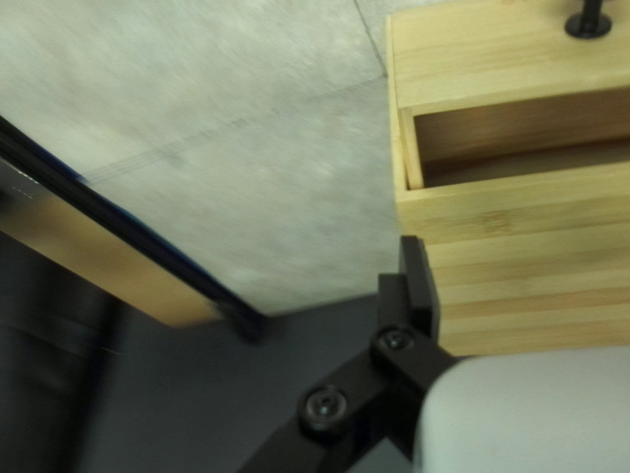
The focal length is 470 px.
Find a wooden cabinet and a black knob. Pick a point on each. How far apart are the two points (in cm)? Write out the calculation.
Wooden cabinet: pixel (503, 232), depth ≈ 23.2 cm
Black knob: pixel (589, 23), depth ≈ 18.2 cm
Offset across the image ≈ 8.2 cm
Depth offset = 23.2 - 18.2 = 5.0 cm
Distance = sqrt(offset across the image^2 + depth offset^2) = sqrt(8.2^2 + 5.0^2) = 9.6 cm
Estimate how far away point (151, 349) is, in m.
0.786
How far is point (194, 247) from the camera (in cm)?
53.7
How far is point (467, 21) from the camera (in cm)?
20.3
